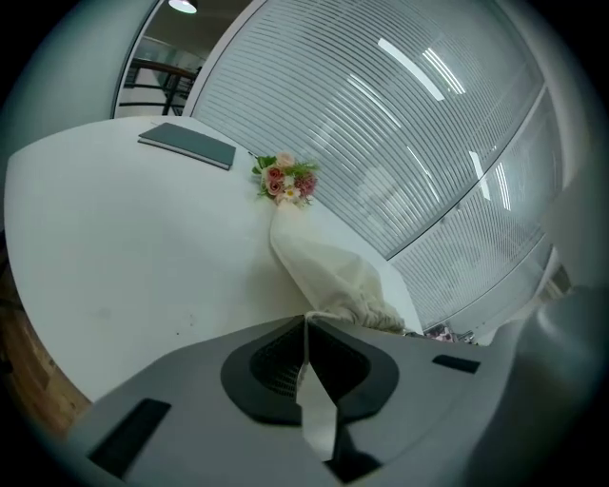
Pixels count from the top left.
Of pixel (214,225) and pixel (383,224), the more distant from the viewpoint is pixel (383,224).
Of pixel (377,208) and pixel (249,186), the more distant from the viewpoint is pixel (377,208).
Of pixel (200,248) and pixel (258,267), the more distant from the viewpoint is pixel (258,267).
